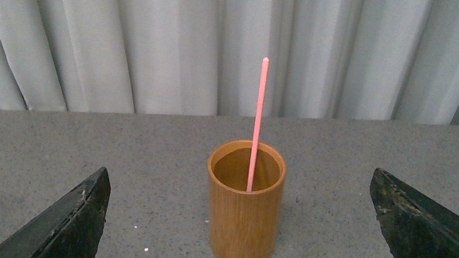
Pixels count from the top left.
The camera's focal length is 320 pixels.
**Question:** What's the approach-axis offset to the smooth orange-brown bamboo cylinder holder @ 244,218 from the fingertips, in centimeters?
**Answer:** 14.0 centimeters

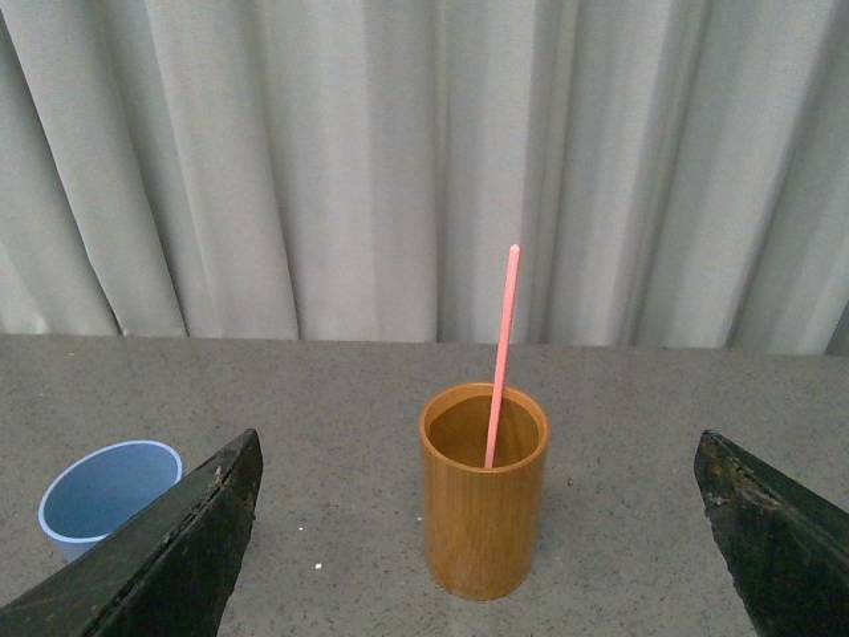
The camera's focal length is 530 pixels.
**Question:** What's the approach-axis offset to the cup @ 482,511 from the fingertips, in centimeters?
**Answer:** 14.1 centimeters

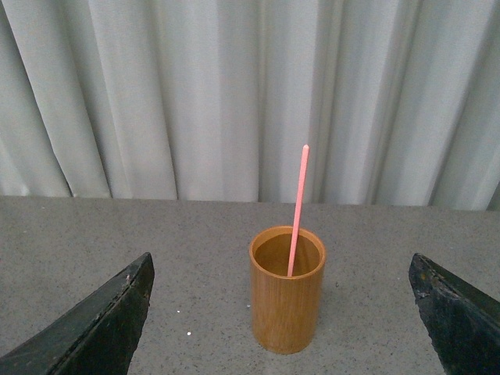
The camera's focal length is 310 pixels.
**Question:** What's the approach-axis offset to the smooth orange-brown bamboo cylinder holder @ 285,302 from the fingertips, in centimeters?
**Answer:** 14.0 centimeters

